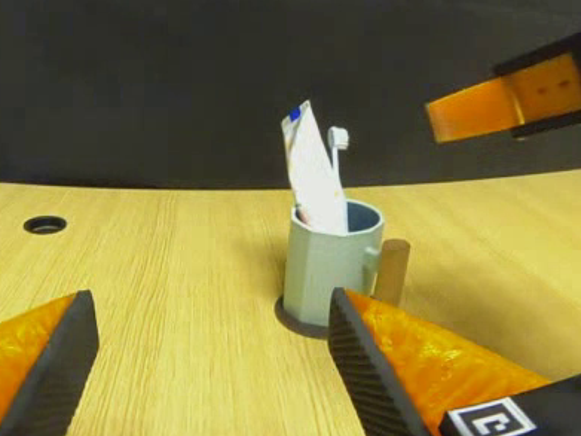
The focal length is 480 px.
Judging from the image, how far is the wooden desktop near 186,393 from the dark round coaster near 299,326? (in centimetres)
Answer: Somewhere around 12.3 centimetres.
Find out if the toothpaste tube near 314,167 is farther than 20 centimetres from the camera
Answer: yes
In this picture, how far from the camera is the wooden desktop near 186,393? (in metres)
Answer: Roughly 0.320 metres.
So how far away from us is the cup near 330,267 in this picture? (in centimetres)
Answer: It's about 37.7 centimetres away.
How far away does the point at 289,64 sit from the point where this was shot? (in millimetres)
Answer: About 617 millimetres.
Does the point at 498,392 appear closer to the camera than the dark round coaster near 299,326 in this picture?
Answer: yes
